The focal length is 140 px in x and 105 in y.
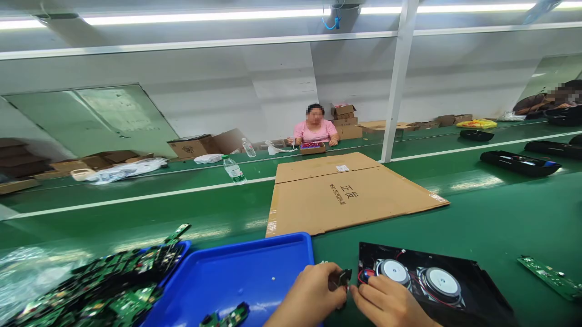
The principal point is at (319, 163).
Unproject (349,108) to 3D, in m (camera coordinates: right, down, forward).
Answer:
(0.608, -1.464, 2.875)

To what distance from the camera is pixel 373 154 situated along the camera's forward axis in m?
1.021

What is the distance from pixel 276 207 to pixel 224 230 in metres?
0.204

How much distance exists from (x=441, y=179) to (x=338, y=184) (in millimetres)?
501

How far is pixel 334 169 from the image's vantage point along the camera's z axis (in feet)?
2.769

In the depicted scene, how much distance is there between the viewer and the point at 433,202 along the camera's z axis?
19.83 inches

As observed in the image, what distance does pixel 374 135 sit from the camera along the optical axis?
4.685 ft

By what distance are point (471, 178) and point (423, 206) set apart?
42.9 cm

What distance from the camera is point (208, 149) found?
3.221 m

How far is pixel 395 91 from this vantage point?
664mm

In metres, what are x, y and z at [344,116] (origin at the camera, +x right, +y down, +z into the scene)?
(0.506, -1.278, 2.958)

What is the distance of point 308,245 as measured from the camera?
15.15 inches

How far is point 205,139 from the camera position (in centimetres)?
301.8

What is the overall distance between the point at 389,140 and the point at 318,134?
89.3 centimetres

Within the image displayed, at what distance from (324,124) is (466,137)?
1.324 metres

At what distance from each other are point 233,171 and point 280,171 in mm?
696

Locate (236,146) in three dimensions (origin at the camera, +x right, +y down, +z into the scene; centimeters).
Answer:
(-185.6, -48.3, 316.5)

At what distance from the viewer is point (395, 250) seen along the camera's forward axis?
318mm
